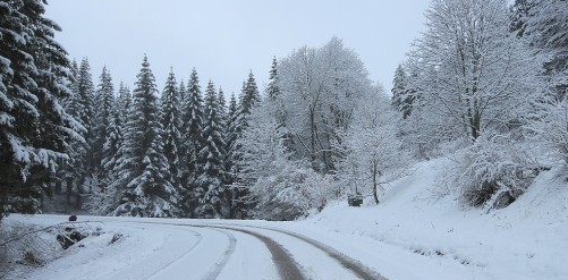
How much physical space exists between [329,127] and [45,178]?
23.1 meters

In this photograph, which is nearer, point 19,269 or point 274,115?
point 19,269

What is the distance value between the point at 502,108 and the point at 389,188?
1016 cm

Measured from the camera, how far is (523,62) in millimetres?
14682

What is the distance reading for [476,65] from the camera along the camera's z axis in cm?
1518

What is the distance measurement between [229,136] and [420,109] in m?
28.3

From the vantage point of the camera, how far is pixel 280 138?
3336cm

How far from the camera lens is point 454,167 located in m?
14.3

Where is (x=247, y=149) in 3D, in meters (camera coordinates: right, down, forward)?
(-3.24, 0.82, 34.62)

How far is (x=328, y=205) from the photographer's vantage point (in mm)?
26664

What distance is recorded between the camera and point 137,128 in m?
37.2

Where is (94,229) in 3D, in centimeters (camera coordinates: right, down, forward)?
(-1073, 510, 2234)

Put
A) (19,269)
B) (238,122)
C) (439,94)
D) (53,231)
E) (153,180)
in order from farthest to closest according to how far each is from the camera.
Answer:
1. (238,122)
2. (153,180)
3. (53,231)
4. (439,94)
5. (19,269)

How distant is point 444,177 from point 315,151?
68.4ft

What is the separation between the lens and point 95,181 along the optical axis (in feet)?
176

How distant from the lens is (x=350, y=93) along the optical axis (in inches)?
1386

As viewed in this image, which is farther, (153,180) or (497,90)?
(153,180)

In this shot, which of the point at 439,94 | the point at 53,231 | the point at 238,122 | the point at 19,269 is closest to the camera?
the point at 19,269

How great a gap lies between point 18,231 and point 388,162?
1842 cm

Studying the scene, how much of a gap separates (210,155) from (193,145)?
12.7 ft

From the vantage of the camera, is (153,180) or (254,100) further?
(254,100)

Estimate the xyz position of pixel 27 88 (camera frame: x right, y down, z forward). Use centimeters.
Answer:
(-932, -186, 1443)

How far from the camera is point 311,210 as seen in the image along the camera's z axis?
28.3m
